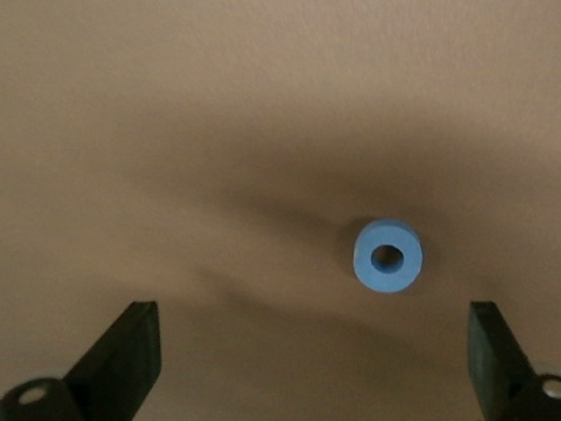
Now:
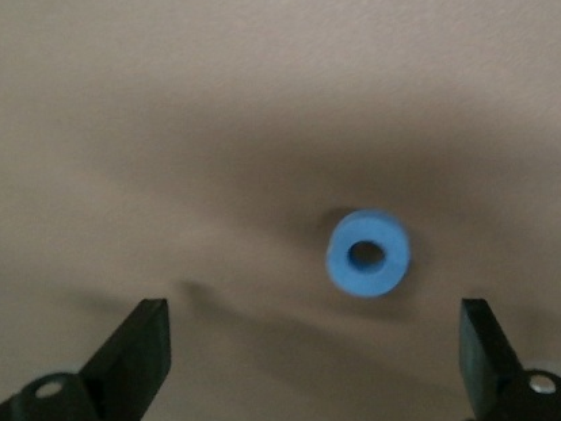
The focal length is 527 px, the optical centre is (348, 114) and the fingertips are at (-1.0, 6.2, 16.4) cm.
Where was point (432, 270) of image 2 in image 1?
[442, 269]
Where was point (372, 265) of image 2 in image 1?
[392, 265]
